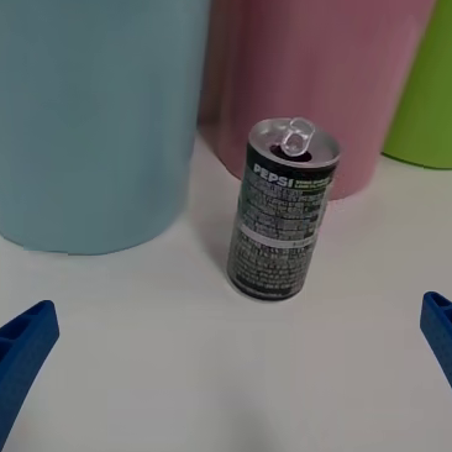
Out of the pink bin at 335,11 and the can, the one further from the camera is the pink bin.
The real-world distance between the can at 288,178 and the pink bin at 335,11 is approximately 5.2 in.
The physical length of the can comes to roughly 4.4 in.
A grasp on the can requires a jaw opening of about 1.9 in.
